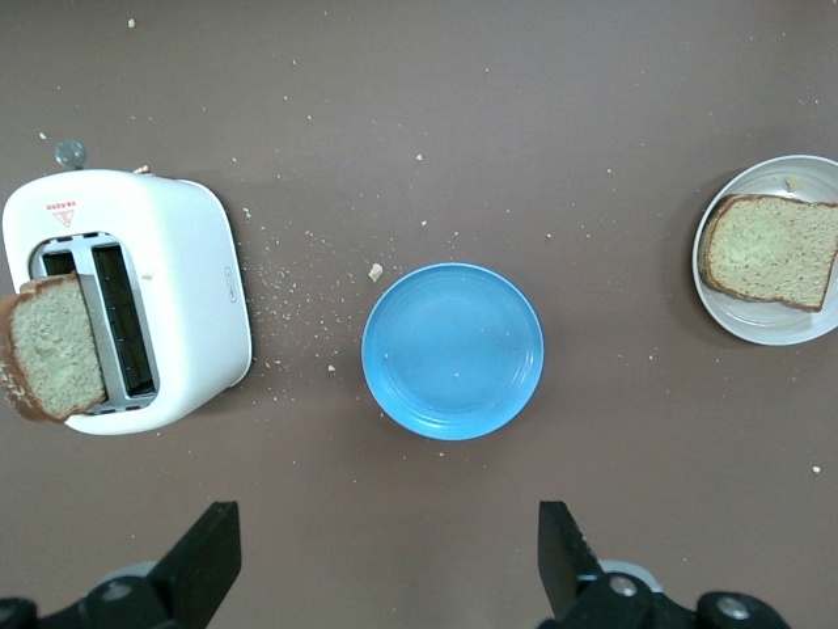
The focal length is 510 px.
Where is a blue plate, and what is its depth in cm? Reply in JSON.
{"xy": [452, 346], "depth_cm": 56.8}
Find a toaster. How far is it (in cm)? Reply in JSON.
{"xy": [147, 243], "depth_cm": 40.3}
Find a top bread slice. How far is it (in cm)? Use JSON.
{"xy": [50, 370], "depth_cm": 37.4}
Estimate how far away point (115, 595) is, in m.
0.10
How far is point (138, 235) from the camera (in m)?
0.40
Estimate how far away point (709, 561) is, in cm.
61.1
